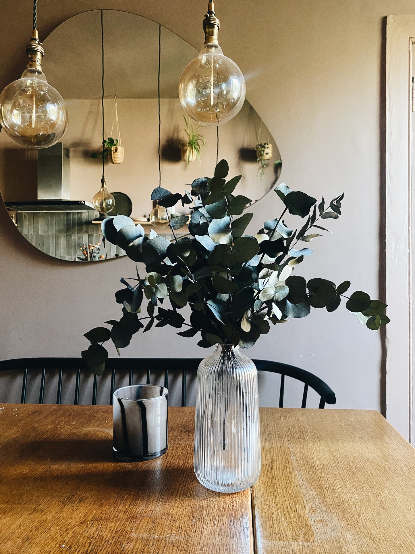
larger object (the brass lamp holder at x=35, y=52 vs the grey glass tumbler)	The grey glass tumbler
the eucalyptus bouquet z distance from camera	0.82 meters
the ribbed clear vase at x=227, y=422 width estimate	0.10 meters
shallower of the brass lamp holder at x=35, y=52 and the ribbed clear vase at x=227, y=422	The ribbed clear vase
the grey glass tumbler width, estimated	0.10 meters
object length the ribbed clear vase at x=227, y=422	0.23 meters
